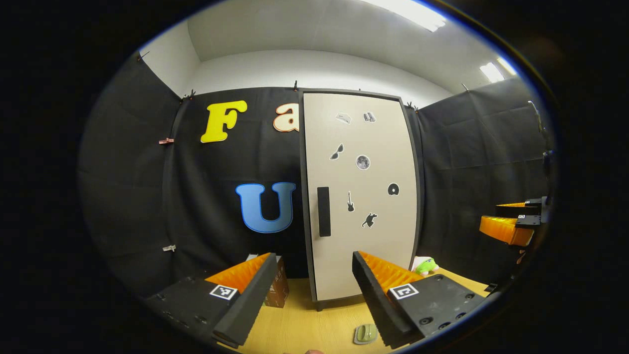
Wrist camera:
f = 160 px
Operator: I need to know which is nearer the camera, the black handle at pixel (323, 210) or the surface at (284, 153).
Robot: The black handle at pixel (323, 210)
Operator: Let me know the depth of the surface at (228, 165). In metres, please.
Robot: Approx. 0.81 m
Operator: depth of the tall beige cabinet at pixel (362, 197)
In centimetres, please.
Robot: Approx. 46 cm
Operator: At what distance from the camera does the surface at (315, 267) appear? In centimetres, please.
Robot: Approx. 43 cm
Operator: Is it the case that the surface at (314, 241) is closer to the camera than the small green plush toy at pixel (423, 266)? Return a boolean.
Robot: True
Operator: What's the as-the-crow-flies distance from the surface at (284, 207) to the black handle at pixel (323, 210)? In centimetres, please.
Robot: Approx. 48 cm
